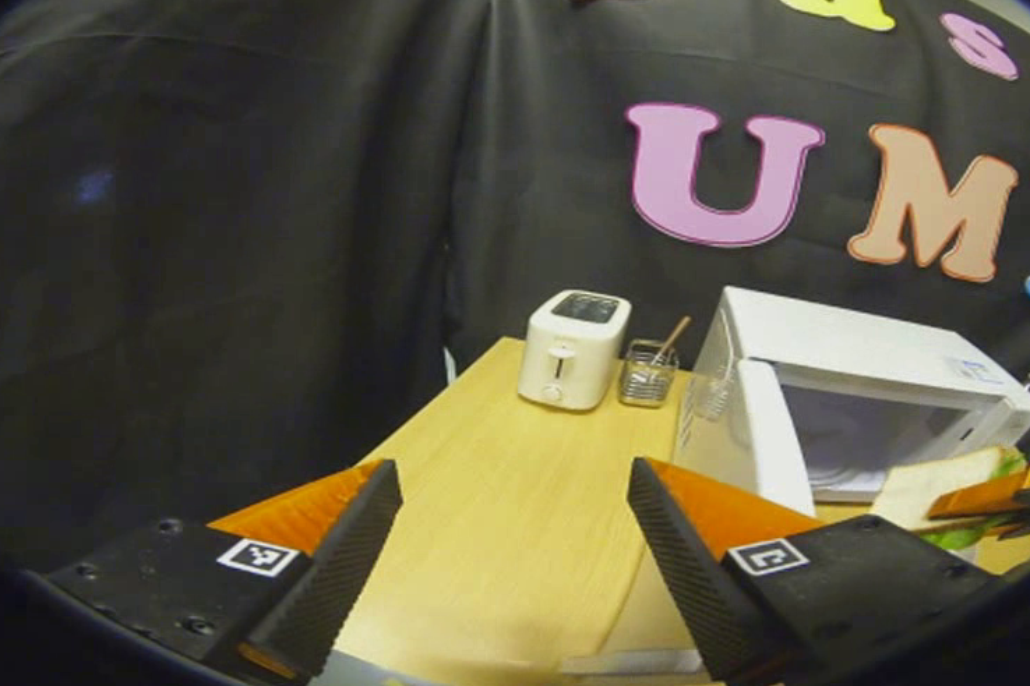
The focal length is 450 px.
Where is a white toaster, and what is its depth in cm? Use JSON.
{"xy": [577, 322], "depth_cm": 64.4}
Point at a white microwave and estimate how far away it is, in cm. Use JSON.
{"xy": [780, 441], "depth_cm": 23.8}
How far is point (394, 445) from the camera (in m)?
0.55
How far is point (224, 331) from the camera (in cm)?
46.8
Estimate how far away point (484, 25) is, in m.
0.72
